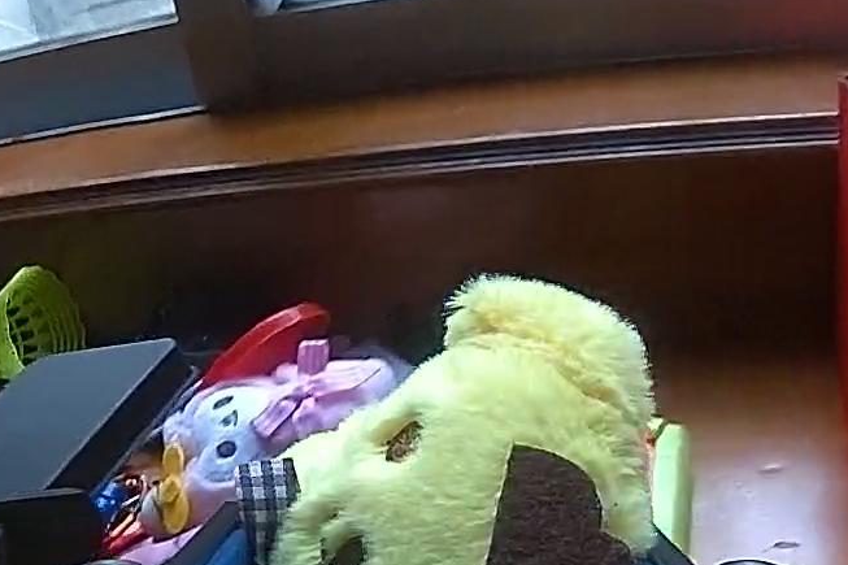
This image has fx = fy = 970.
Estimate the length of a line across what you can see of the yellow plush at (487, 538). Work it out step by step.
True size ≈ 5.0 cm
Opposite edges: (248, 518), (648, 553)
Size in pixels = sqrt((648 - 248)^2 + (553 - 518)^2) = 402 px
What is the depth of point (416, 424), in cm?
12.2
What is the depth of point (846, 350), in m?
0.366
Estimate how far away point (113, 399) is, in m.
0.218
